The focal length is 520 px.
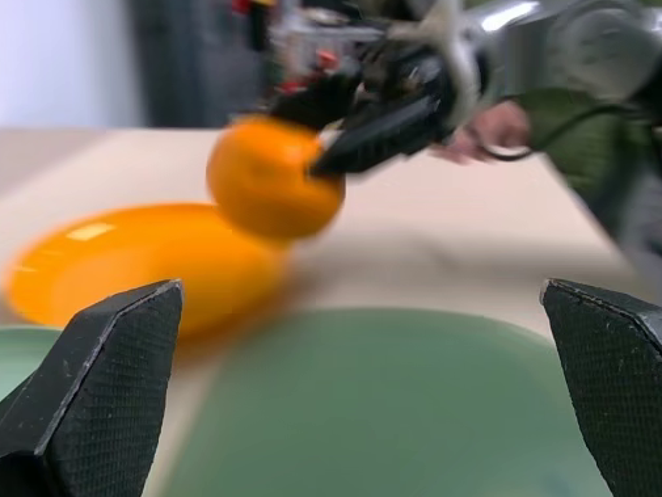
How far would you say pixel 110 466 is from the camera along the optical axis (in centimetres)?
6.8

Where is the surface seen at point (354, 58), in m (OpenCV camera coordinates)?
(0.014, -0.112, 0.304)

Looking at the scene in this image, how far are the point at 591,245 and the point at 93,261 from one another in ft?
1.314

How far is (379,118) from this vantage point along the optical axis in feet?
0.852

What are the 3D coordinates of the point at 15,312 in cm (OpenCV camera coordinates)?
(-21.7, 4.4, 34.5)

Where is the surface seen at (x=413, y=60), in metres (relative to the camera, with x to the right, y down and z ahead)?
(0.043, -0.098, 0.270)

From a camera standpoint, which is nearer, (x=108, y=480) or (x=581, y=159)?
(x=108, y=480)

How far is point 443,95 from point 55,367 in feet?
0.801

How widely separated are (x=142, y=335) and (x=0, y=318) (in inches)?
12.75

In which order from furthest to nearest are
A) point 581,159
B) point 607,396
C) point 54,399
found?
point 581,159 → point 607,396 → point 54,399

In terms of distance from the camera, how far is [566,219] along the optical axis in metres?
0.477

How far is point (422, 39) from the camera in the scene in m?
0.272

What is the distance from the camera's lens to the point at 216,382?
0.281 meters

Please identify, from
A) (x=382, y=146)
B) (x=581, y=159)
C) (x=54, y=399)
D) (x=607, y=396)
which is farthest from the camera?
(x=581, y=159)

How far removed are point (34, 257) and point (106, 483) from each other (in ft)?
1.198

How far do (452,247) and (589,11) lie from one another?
191 millimetres

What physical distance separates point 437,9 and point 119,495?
0.271m

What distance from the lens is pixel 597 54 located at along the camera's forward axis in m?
0.311

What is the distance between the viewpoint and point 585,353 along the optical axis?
0.086m

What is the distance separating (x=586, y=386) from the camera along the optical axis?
0.086m

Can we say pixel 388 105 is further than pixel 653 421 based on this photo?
Yes

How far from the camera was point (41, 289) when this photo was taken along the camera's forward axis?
35.5 centimetres

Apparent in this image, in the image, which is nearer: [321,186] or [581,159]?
[321,186]
